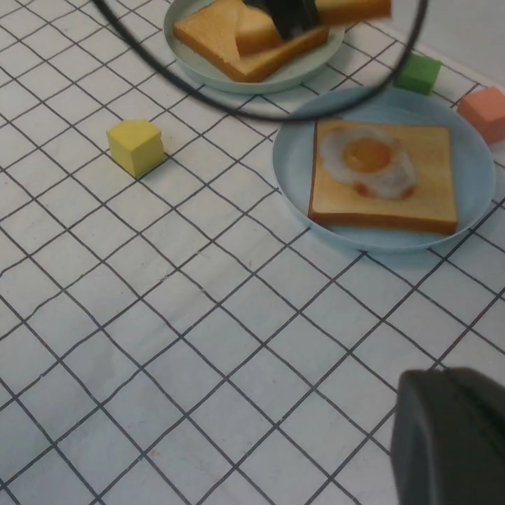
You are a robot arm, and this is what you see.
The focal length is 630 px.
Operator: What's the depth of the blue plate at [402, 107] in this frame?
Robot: roughly 60.0cm
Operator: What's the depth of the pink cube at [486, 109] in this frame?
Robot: roughly 56.0cm
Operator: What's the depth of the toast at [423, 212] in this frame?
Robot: roughly 51.4cm
